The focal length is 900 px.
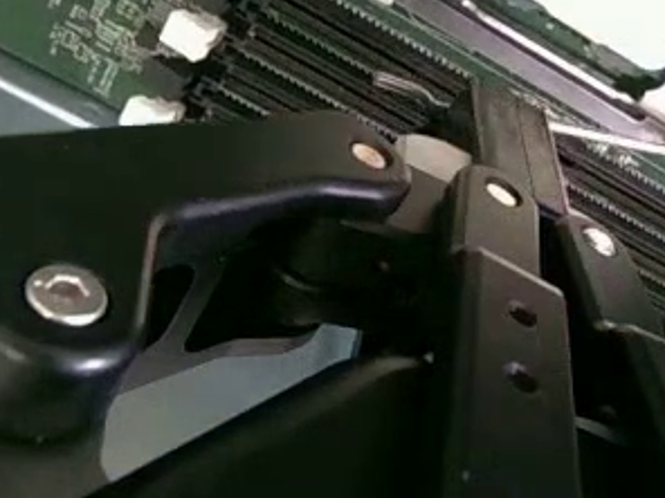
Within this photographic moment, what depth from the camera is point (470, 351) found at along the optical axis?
8.2 cm

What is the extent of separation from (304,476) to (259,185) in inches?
1.44

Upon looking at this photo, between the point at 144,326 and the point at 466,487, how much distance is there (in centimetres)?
3.0

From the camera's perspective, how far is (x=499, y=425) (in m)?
0.075

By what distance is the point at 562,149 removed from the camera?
0.177 metres

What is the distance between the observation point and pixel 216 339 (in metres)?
0.108

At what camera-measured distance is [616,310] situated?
0.106 metres

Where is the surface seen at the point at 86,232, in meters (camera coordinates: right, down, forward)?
(-0.022, -0.002, 0.082)

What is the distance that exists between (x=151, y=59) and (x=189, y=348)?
0.076m

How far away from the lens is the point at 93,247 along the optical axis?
0.081 m

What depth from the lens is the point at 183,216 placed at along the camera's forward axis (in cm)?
9.0

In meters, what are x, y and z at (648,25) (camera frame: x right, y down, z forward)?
(0.057, -0.041, 0.155)

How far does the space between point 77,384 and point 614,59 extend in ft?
0.414

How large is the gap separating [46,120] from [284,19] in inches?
2.09

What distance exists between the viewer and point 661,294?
19.8cm

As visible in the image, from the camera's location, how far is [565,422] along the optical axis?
0.079 m

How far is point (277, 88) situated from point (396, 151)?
0.217ft

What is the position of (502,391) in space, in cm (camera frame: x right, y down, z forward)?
(1.5, 1.3, 7.9)
